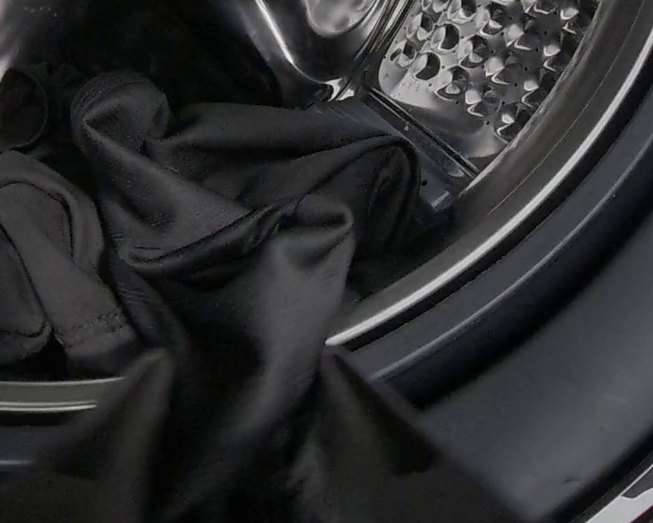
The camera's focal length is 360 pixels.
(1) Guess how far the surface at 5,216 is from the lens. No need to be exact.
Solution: Looks like 9 centimeters.
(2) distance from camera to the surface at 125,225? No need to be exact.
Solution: It's roughly 11 centimeters from the lens.
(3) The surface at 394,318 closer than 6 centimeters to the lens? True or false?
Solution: False
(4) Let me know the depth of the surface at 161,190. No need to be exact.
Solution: 11 centimeters from the camera.
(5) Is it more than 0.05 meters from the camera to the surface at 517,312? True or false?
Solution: True
